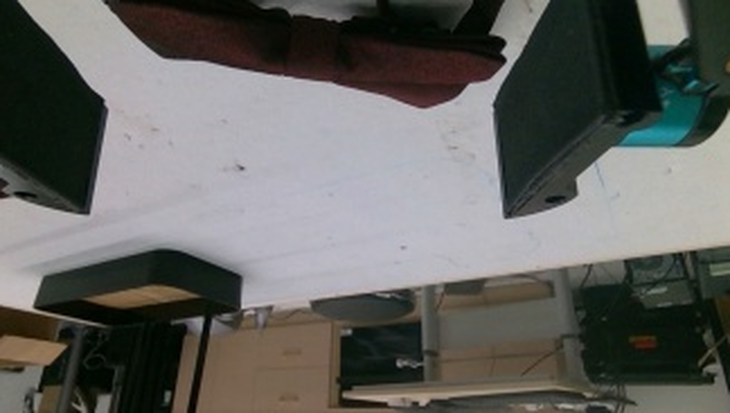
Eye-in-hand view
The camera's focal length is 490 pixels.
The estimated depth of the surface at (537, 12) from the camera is 172 mm.
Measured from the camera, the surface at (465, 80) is 162 mm away.
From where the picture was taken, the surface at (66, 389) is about 3178 mm away.
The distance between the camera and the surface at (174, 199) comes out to 307 mm.
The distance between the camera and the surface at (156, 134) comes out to 241 mm.
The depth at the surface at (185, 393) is 3304 mm.
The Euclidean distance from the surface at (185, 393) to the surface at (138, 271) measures 3339 mm.
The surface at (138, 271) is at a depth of 389 mm.
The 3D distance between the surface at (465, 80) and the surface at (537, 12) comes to 39 mm.
